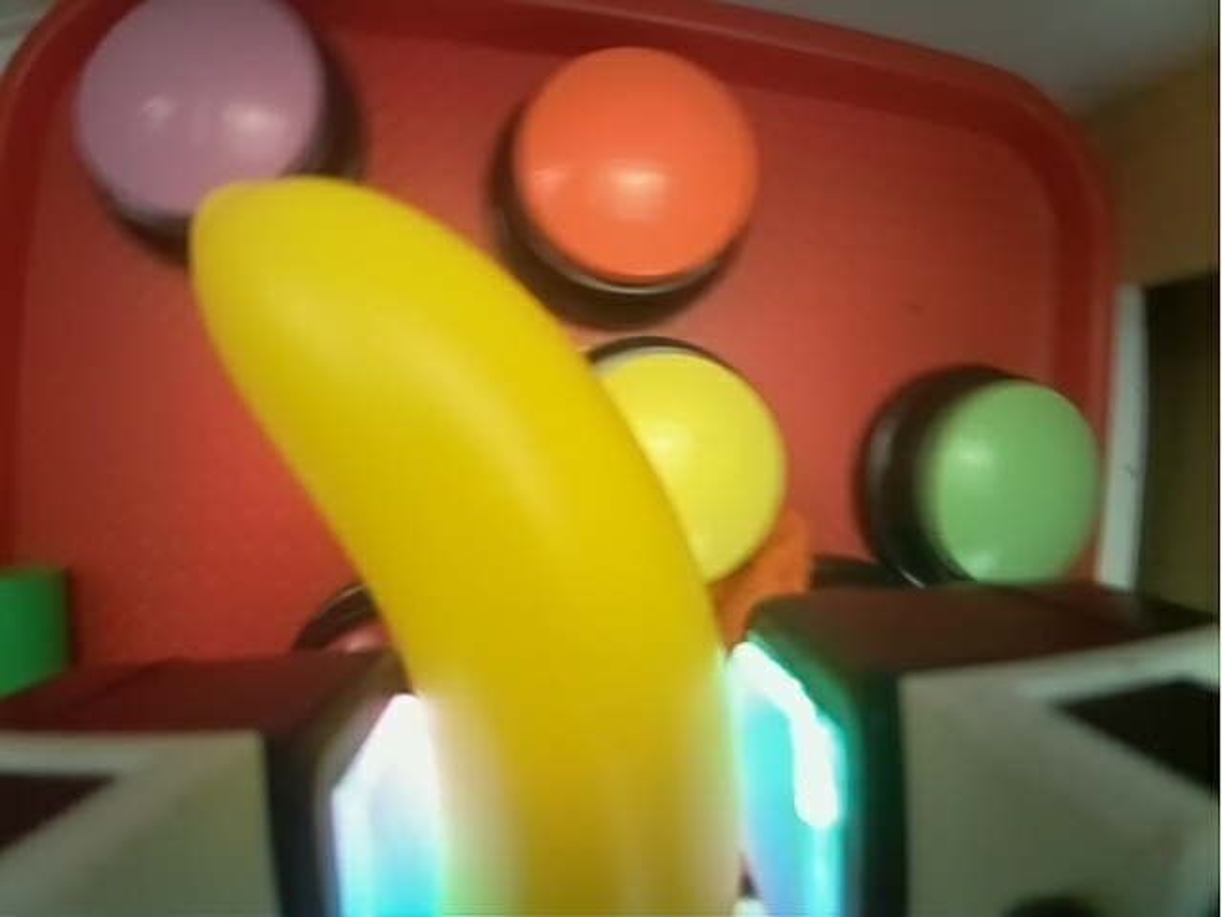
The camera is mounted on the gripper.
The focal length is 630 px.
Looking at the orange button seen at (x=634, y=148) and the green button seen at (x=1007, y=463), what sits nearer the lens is the orange button.
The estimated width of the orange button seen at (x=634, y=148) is 2.7 inches.
